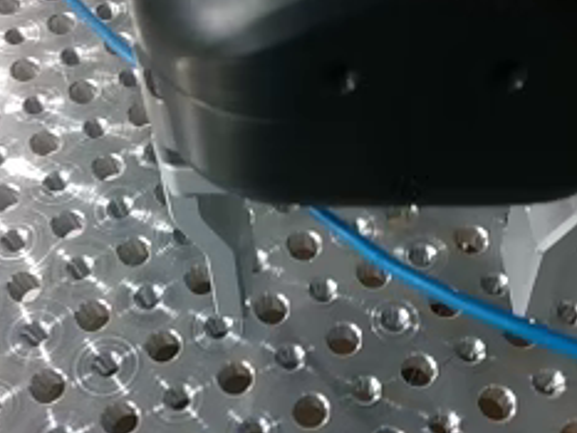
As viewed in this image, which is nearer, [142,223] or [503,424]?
[503,424]

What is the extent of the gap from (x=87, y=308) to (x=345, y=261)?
0.068 meters

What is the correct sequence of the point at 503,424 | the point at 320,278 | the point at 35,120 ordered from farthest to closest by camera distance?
the point at 35,120
the point at 320,278
the point at 503,424

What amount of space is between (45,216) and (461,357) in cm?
11.7

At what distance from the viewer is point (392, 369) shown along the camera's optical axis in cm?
18.3

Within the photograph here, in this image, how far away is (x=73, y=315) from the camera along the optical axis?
0.634 feet

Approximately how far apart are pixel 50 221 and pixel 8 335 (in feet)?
0.109

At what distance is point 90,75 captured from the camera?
232 mm

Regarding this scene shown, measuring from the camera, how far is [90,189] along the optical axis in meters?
0.212

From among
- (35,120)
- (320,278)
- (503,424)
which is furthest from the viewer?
(35,120)

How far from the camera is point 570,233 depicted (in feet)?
0.445

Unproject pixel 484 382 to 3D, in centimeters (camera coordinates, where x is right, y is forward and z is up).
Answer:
(4.8, 18.0, -4.1)

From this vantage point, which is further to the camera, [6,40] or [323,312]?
[6,40]

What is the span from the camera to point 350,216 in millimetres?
205

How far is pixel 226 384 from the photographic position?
7.29 inches

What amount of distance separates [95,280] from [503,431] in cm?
11.0

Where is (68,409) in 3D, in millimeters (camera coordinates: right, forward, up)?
(-53, 181, -46)

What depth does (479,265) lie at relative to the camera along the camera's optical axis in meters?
0.196

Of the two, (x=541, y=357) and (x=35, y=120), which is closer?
(x=541, y=357)

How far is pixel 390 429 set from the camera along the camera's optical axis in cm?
17.6

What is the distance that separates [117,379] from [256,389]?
0.111 feet

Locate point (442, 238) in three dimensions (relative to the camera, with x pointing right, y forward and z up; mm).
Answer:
(41, 201, -6)
